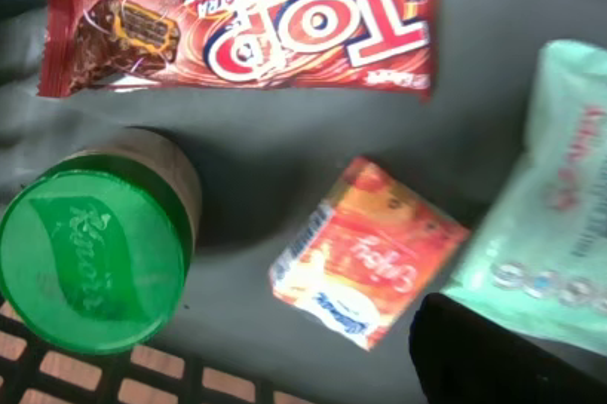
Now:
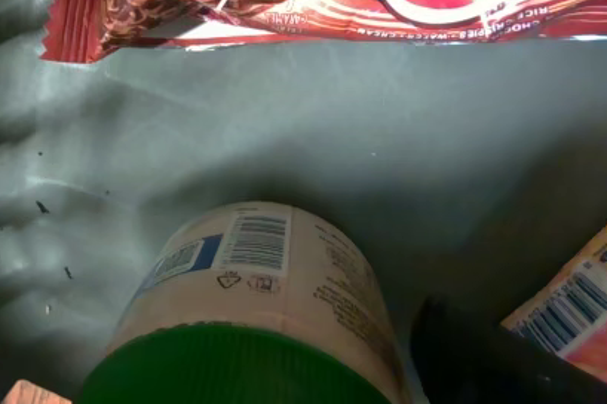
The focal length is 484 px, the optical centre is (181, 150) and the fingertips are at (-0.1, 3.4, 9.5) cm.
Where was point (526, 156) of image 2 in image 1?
[294, 148]
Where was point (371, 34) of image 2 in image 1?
[207, 85]
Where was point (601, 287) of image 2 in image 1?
[324, 211]
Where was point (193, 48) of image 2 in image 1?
[119, 90]
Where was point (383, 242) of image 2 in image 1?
[226, 190]
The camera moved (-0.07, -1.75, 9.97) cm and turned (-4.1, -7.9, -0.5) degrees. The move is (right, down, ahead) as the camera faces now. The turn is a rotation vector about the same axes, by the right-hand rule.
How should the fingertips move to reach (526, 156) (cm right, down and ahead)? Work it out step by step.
In image 1: (294, 148)
Lens distortion: small
With the camera's turn undone = (294, 148) rotated by (4.1, 7.9, 0.5) degrees = (368, 114)
Parallax in x = 368 - 526 = -158 px
Pixels from centre = 368 - 181 = 187 px
Depth = (focal length · move right - pixels from centre · move ahead) / parallax = (484 · (-0.07) - 187 · 9.97) / (-158) = (-33.88 - 1864.39) / (-158) = -1898.27 / (-158) = 12.0 cm
Right of the camera ≈ 8.7 cm
Down from the camera ≈ 0.2 cm
From the fingertips = (right, down, depth) - fingertips = (8.7, 0.2, 12.0) - (-0.1, 3.4, 9.5) = (8.8, -3.2, 2.5) cm
Between the fingers? no
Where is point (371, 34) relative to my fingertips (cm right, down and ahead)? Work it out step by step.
In image 1: (207, 85)
Lens distortion: small
With the camera's turn undone = (207, 85) rotated by (4.1, 7.9, 0.5) degrees = (276, 48)
Parallax in x = 276 - 371 = -95 px
Pixels from centre = 276 - 181 = 95 px
Depth = (focal length · move right - pixels from centre · move ahead) / parallax = (484 · (-0.07) - 95 · 9.97) / (-95) = (-33.88 - 947.15) / (-95) = -981.03 / (-95) = 10.3 cm
Right of the camera = (x - centre x) · depth / focal length = (371 - 181) · 10.3 / 484 = 4.0 cm
Down from the camera = (y - centre y) · depth / focal length = (34 - 150) · 10.3 / 484 = -2.5 cm
From the fingertips = (right, down, depth) - fingertips = (4.0, -2.5, 10.3) - (-0.1, 3.4, 9.5) = (4.1, -5.9, 0.8) cm
Between the fingers? no
